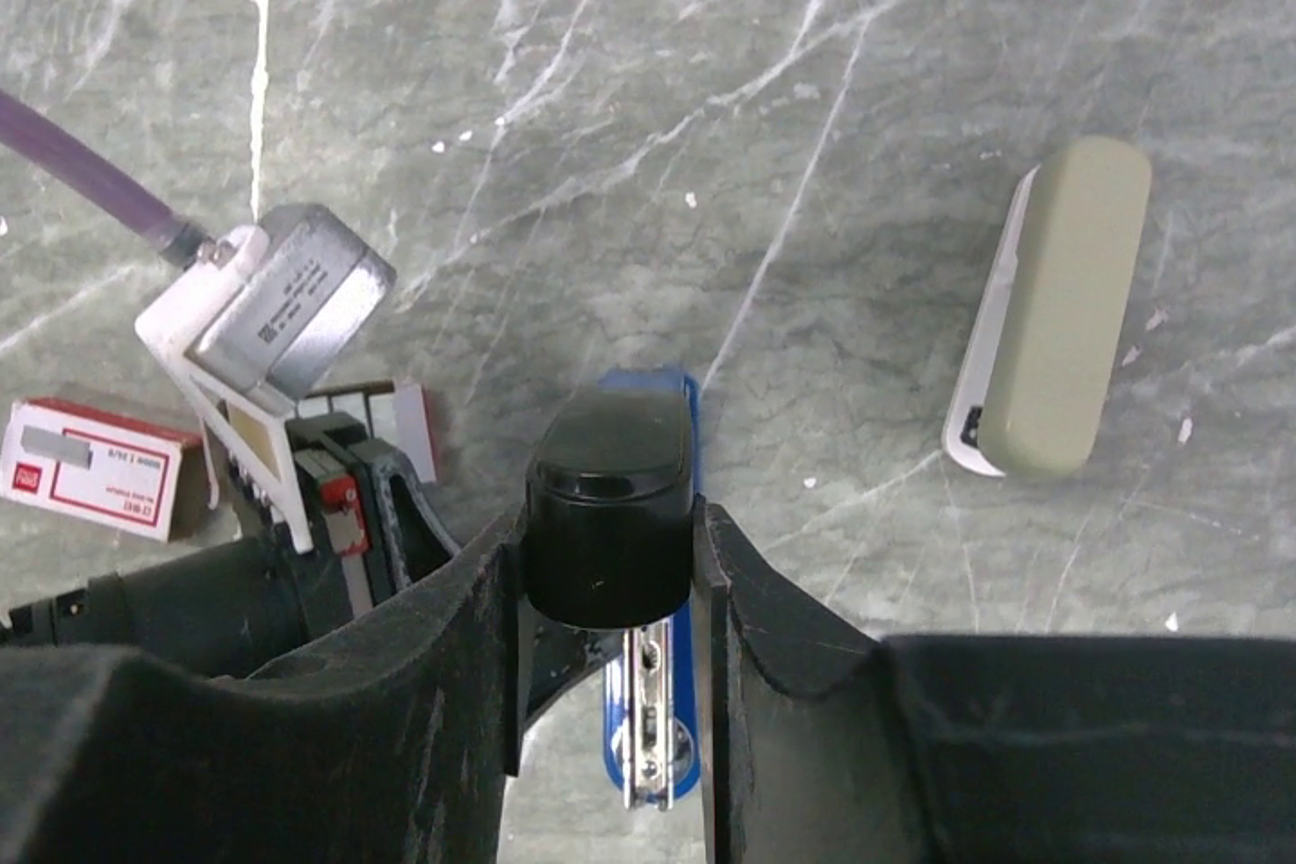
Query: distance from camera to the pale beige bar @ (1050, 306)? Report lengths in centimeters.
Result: About 22.3 cm
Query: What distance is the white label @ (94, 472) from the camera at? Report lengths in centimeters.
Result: About 28.1 cm
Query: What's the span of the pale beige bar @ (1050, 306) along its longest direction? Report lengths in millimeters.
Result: About 104 mm
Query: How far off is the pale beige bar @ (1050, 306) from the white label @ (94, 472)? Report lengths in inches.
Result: About 12.8 in
